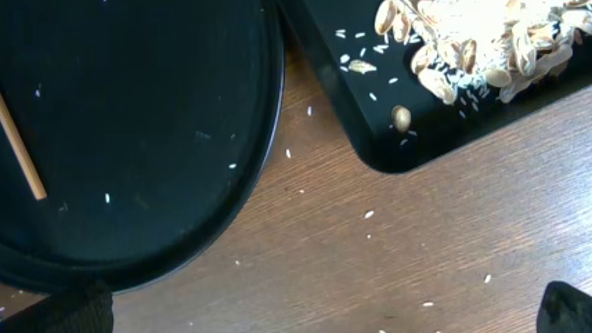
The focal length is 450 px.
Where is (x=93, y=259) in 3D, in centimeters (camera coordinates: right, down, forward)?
(-16.1, 7.3, 37.2)

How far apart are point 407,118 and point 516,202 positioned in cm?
9.2

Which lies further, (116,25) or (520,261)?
(116,25)

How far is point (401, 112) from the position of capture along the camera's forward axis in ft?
0.97

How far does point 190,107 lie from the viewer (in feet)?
1.08

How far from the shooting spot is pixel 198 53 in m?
0.32

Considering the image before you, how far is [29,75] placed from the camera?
1.163ft

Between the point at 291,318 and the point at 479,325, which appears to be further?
the point at 291,318

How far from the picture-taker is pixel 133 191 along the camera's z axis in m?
0.35

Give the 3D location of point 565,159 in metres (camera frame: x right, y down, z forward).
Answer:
(0.175, -0.004, 0.281)

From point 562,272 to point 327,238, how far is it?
16.1 centimetres

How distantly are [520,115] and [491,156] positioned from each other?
0.04m

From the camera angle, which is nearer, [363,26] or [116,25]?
[363,26]

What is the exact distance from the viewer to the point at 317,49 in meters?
0.29

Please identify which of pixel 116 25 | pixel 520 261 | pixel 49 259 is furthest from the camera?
pixel 49 259

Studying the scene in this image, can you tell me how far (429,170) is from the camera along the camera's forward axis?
302 millimetres

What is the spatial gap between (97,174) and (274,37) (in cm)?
17.7

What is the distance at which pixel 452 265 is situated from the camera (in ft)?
1.02

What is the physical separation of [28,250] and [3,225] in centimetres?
3.0

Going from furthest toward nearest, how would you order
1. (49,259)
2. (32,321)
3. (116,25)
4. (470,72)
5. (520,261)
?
(49,259) → (116,25) → (520,261) → (470,72) → (32,321)

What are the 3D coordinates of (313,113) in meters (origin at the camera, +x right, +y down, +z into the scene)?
(0.013, -0.037, 0.311)

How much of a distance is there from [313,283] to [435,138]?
0.14 m

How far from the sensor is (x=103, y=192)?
14.14 inches
